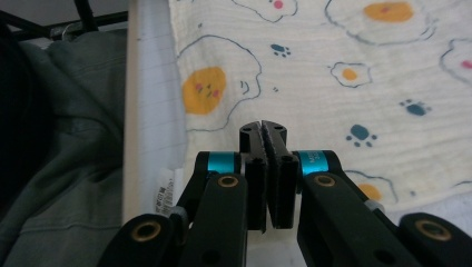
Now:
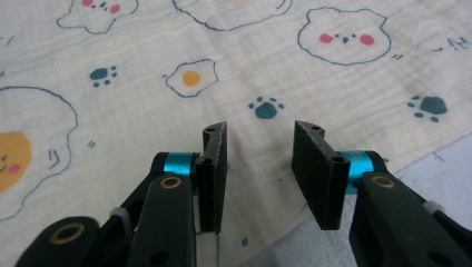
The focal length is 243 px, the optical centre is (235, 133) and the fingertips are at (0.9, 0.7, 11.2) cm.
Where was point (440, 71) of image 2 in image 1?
out of view
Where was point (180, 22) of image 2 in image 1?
[336, 32]
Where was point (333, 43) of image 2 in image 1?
out of view
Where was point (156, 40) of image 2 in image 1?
[318, 41]
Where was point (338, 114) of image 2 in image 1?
out of view
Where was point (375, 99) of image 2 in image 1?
out of view
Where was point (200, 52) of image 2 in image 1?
[355, 58]
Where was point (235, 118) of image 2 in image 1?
[390, 109]
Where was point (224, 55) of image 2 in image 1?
[375, 63]
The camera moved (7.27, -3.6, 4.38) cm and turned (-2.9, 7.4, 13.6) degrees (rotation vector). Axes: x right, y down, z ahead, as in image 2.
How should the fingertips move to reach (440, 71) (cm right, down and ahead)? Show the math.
Match in image 1: out of view, so can't triangulate
Estimated depth ≈ 12.9 cm
Right of the camera = (x - centre x) · depth / focal length = (440 - 235) · 12.9 / 243 = 10.9 cm
Down from the camera = (y - centre y) · depth / focal length = (71 - 133) · 12.9 / 243 = -3.3 cm
Offset = (right, down, depth) - fingertips = (10.9, -3.3, 12.9) - (0.9, 0.7, 11.2) = (10.0, -4.0, 1.7) cm
Between the fingers? no
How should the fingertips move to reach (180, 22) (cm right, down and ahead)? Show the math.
Match in image 1: (336, 32)
Lens distortion: small
With the camera's turn undone = (336, 32) rotated by (2.9, -7.4, -13.6) degrees = (276, 4)
Disparity in x = 276 - 180 = 96 px
Pixels from centre = 276 - 235 = 41 px
Depth = (focal length · move right - pixels from centre · move ahead) / disparity = (243 · 7.27 - 41 · 4.38) / 96 = (1766.61 - 179.58) / 96 = 1587.03 / 96 = 16.5 cm
Right of the camera = (x - centre x) · depth / focal length = (180 - 235) · 16.5 / 243 = -3.7 cm
Down from the camera = (y - centre y) · depth / focal length = (22 - 133) · 16.5 / 243 = -7.5 cm
Offset = (right, down, depth) - fingertips = (-3.7, -7.5, 16.5) - (0.9, 0.7, 11.2) = (-4.6, -8.2, 5.3) cm
Between the fingers? no
